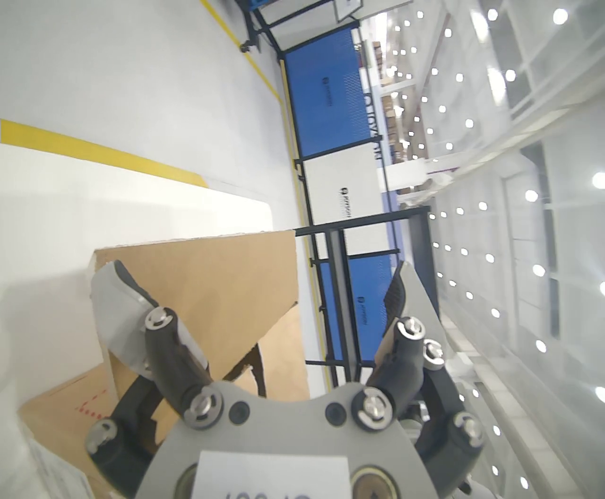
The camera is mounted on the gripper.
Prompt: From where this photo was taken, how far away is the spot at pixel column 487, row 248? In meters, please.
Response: roughly 4.497 meters

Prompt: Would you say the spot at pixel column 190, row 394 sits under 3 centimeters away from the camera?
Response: nope

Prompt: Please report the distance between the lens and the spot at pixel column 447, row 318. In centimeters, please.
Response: roughly 521.2 centimeters

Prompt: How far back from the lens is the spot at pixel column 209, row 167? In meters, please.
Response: roughly 1.460 meters

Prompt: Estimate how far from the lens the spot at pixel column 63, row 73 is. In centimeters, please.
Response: roughly 71.8 centimeters

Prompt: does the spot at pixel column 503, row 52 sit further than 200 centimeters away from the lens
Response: yep

